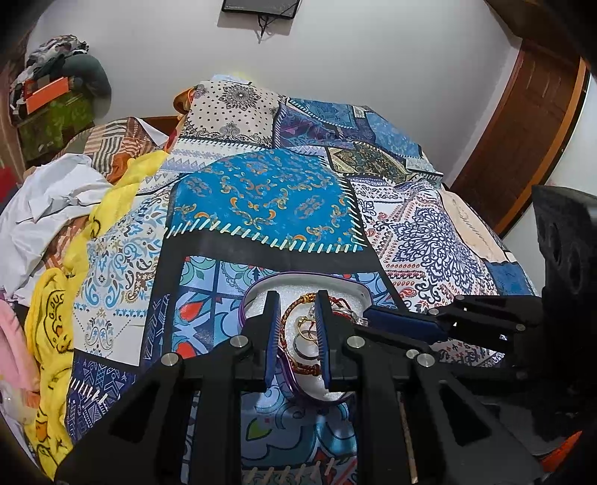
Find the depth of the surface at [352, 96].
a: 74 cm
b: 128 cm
b: 128 cm

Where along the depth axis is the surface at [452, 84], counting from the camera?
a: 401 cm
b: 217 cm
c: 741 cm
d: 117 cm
d: 117 cm

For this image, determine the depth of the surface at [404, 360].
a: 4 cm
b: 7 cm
b: 7 cm

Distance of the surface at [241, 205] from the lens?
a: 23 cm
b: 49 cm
a: 23 cm

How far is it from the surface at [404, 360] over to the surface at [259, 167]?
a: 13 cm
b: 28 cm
b: 28 cm

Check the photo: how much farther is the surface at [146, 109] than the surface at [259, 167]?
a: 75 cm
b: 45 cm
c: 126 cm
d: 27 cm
a: 75 cm

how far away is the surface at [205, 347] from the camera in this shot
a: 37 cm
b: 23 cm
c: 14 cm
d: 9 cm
c: 14 cm

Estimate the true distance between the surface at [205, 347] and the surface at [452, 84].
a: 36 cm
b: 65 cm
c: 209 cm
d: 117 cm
c: 209 cm

